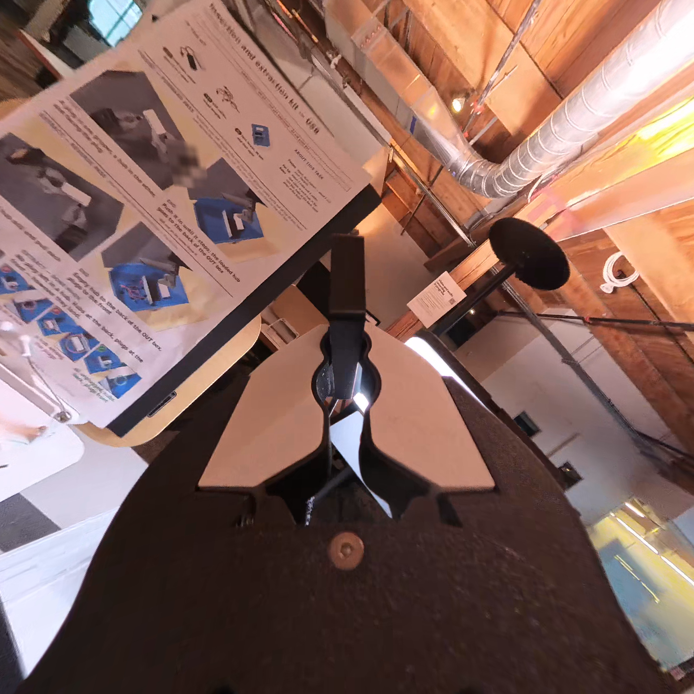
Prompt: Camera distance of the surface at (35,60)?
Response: Depth: 4.03 m.

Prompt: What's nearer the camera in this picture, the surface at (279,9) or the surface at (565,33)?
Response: The surface at (565,33), I think.

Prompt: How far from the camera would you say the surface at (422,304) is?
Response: It's roughly 2.54 m from the lens.

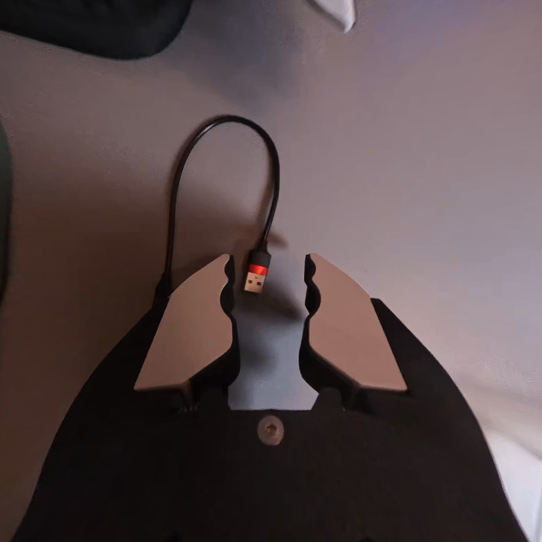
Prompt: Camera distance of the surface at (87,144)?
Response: Depth: 0.16 m.

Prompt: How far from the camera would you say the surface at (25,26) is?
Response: It's roughly 0.16 m from the lens.

